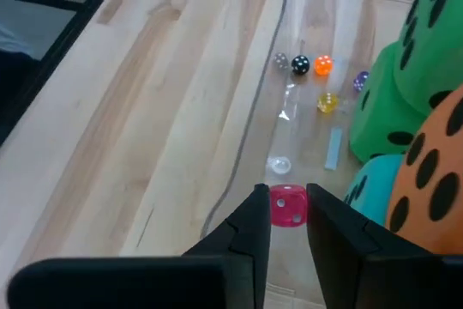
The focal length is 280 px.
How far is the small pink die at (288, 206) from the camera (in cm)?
10.4
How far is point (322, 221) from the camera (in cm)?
8.1
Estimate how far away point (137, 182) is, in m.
0.233
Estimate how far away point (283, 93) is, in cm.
27.4
